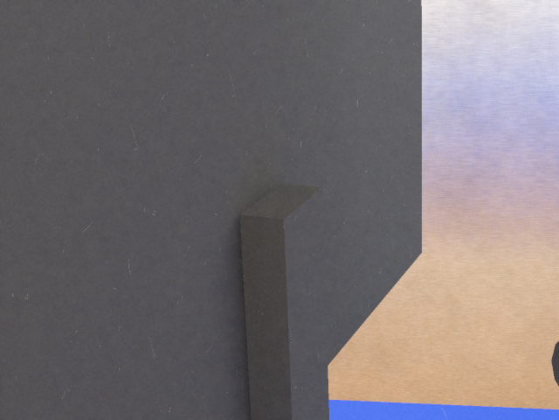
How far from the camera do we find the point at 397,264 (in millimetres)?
896

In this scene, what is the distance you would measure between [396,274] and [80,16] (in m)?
0.477

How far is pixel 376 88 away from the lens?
810mm

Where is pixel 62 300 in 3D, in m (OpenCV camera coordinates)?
(-0.087, 0.036, 0.472)

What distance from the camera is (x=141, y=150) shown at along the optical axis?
20.46 inches

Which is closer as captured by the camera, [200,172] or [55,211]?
[55,211]

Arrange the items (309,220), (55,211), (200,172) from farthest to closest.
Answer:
(309,220) > (200,172) > (55,211)

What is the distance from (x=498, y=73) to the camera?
49.05 inches

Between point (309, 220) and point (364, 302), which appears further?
point (364, 302)

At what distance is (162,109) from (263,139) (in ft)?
0.380

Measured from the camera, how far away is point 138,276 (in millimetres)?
527

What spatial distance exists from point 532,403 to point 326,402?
72.8cm

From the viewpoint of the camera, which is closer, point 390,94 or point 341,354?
point 390,94

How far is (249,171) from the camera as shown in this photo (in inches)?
24.72

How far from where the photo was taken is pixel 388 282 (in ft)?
2.879

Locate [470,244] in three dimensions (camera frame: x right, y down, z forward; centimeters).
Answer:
(21.2, 3.8, 131.3)

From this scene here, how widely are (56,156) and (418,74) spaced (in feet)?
1.607

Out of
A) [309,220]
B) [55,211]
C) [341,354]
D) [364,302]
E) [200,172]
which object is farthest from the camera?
[341,354]

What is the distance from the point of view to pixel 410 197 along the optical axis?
91.2 cm

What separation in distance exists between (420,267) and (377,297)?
482 millimetres

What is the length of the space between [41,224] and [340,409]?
1.905ft

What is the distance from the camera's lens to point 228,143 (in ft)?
1.971

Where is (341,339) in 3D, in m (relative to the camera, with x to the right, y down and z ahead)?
(0.042, 0.087, 0.792)
